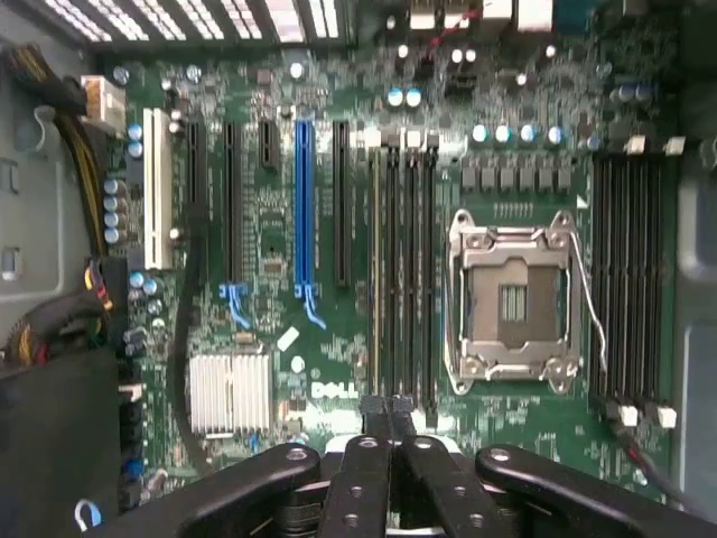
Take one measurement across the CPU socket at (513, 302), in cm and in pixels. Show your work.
Real span ~ 8.4 cm
Edges: (513, 228), (513, 379)
Span in the image = 379 - 228 = 151 px
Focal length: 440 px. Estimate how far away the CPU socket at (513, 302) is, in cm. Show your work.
Distance from the camera = focal length * real span / span in the image = 440 * 8.4 / 151 = 24.5 cm
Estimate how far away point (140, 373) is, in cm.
25.6
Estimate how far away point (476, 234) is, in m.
0.244
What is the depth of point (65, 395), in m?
0.193
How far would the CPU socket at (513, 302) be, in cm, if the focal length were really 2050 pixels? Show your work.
Distance from the camera = focal length * real span / span in the image = 2050 * 8.4 / 151 = 114.0 cm
